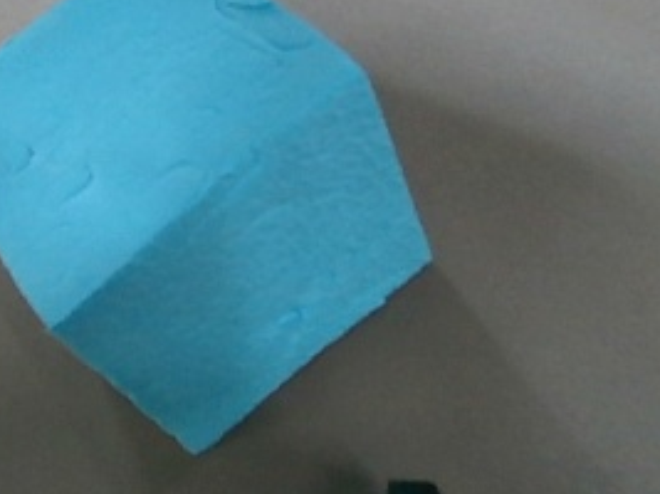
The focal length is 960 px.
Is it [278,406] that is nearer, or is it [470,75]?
[278,406]

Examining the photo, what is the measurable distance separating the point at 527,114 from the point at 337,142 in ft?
0.216

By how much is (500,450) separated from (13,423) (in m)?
0.097

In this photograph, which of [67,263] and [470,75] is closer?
[67,263]

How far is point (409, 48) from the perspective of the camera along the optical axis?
8.57 inches

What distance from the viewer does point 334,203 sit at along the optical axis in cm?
15.9

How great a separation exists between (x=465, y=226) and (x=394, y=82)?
1.58 inches

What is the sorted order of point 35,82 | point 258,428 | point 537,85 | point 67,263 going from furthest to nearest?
point 537,85, point 258,428, point 35,82, point 67,263

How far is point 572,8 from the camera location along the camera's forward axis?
0.211 m

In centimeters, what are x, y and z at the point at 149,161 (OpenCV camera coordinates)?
(-2.8, -1.3, 14.5)

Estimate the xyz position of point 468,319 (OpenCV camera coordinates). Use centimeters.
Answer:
(2.5, 1.3, 18.4)

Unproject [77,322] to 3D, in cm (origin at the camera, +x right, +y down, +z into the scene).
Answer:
(-3.7, 1.1, 13.8)

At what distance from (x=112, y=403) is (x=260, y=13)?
0.087 m

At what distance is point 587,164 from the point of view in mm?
193

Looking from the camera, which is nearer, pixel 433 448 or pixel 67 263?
pixel 67 263

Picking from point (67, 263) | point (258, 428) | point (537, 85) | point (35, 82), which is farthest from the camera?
point (537, 85)

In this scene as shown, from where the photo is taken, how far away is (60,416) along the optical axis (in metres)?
0.195

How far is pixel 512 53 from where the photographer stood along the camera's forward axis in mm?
210

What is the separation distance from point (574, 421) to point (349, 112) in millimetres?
66

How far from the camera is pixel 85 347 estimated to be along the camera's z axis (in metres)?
0.142

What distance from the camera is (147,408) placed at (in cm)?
16.3

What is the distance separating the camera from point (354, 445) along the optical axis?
7.00 inches

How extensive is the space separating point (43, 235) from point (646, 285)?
10.5 centimetres
